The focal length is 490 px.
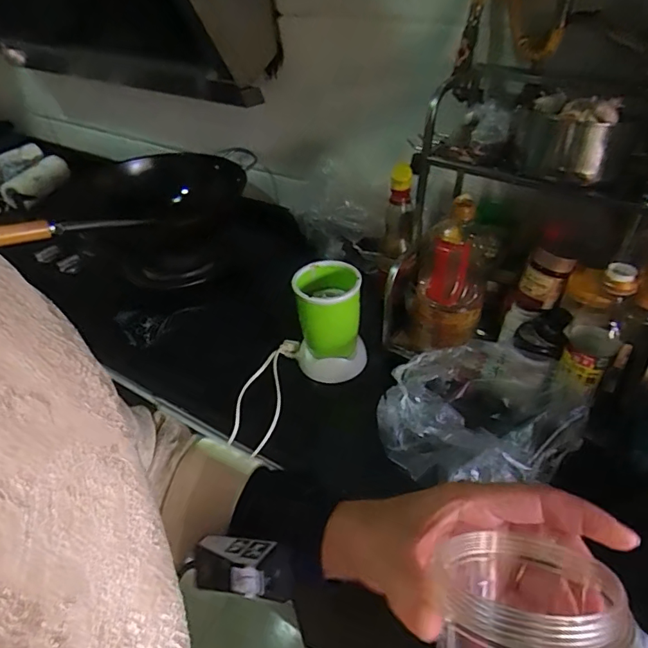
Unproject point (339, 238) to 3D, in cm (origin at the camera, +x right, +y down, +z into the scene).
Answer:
(2.8, -15.8, 91.3)

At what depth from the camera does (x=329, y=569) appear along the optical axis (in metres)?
0.315

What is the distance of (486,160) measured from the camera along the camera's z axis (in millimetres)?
653

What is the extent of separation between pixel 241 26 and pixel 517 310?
63.6cm

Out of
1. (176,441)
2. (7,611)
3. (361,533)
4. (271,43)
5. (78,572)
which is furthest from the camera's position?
(271,43)

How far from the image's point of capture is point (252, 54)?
82.4 centimetres

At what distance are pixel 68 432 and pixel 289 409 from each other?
0.603 m

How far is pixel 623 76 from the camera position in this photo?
1.983 feet

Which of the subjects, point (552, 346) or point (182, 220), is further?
point (182, 220)

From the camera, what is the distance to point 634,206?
574 millimetres

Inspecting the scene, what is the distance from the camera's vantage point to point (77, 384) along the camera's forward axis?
228 mm

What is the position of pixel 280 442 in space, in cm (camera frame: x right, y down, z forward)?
(-7.3, 20.1, 83.3)

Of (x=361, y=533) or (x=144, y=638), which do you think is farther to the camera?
(x=361, y=533)

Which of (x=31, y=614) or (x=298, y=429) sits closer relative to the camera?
(x=31, y=614)

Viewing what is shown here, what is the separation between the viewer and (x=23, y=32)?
103.9cm

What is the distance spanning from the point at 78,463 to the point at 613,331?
1.963 ft

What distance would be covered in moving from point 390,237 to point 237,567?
652 millimetres

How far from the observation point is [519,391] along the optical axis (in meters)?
0.661

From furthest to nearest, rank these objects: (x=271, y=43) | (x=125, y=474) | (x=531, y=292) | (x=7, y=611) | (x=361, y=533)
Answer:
(x=271, y=43) > (x=531, y=292) > (x=361, y=533) > (x=125, y=474) > (x=7, y=611)

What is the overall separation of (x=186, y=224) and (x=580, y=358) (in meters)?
0.774

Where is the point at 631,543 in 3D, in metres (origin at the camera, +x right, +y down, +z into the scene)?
(0.148, 0.106, 0.237)

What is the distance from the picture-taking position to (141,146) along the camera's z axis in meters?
1.284

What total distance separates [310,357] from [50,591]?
575 millimetres
